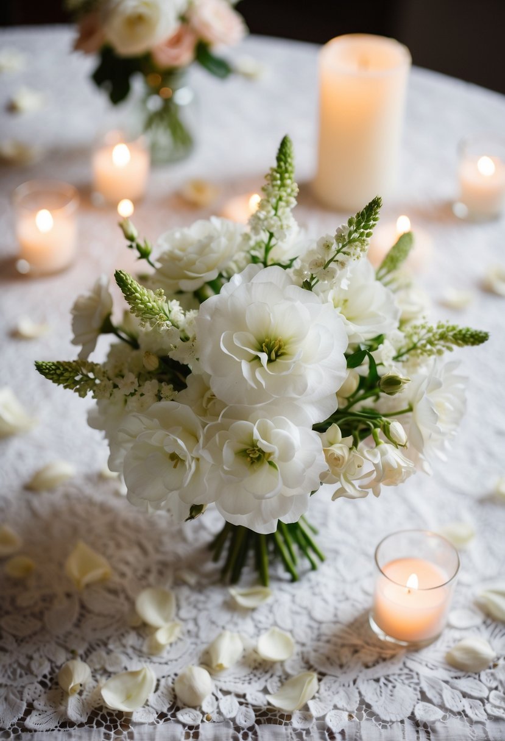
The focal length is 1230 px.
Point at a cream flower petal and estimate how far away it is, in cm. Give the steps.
Pixel: (129, 689)
Edge pixels: (103, 701), (155, 676)
Span in pixels = sqrt((155 - 103)**2 + (701 - 676)**2) = 58 px
Physical span ~ 3.5 cm
Distance = focal length * physical span / span in pixels = 1230 * 3.5 / 58 = 74.2 cm
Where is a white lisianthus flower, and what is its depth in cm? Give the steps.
Pixel: (272, 345)
Edge pixels: (213, 297), (336, 401)
Span in pixels = sqrt((336 - 213)**2 + (401 - 297)**2) = 161 px
Physical span ~ 8.9 cm
Distance = focal length * physical span / span in pixels = 1230 * 8.9 / 161 = 68.0 cm
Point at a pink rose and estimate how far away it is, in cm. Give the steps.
Pixel: (176, 49)
Edge pixels: (156, 64), (195, 33)
Span in pixels = sqrt((195 - 156)**2 + (64 - 33)**2) = 50 px
Physical span ~ 4.4 cm
Distance = focal length * physical span / span in pixels = 1230 * 4.4 / 50 = 108.2 cm
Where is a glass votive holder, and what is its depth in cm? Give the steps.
Pixel: (412, 587)
Edge pixels: (402, 645), (423, 530)
Span in pixels = sqrt((423 - 402)**2 + (645 - 530)**2) = 117 px
Physical span ~ 7.5 cm
Distance = focal length * physical span / span in pixels = 1230 * 7.5 / 117 = 78.8 cm
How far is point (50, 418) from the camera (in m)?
0.945
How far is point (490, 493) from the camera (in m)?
0.886
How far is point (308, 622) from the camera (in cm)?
80.6
